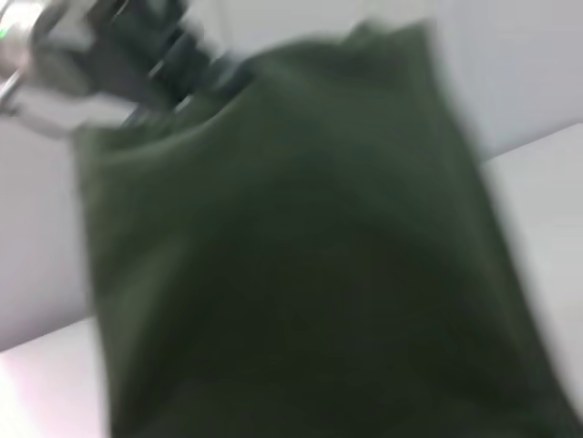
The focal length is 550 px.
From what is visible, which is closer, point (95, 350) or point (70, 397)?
point (70, 397)

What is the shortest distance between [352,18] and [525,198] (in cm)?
36.0

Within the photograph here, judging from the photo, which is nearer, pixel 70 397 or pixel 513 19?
pixel 70 397

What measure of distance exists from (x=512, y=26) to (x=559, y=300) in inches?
24.44

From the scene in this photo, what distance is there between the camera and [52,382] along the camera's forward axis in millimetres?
570

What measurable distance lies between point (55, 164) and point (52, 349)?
0.753 ft

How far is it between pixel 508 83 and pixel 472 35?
112mm

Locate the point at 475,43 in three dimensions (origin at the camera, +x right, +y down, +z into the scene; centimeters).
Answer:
(29.1, -28.9, 90.7)

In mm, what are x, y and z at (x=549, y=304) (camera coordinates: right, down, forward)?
(208, 68, 458)

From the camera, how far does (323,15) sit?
0.806 m

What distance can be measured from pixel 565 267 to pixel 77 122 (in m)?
0.585

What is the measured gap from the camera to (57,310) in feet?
2.432

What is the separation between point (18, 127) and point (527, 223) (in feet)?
2.031

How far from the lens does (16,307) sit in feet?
2.367

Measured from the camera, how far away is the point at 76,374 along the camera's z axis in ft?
1.882

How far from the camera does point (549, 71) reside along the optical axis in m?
0.971

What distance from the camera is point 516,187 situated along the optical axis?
770mm

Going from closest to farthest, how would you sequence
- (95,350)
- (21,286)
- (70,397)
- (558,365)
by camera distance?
(558,365) → (70,397) → (95,350) → (21,286)

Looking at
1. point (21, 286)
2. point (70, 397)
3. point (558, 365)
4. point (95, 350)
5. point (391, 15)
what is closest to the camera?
point (558, 365)

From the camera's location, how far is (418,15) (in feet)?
2.824

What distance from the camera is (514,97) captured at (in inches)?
37.75

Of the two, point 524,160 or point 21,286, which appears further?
point 524,160

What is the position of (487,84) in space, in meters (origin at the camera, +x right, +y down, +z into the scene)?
(0.321, -0.229, 0.934)
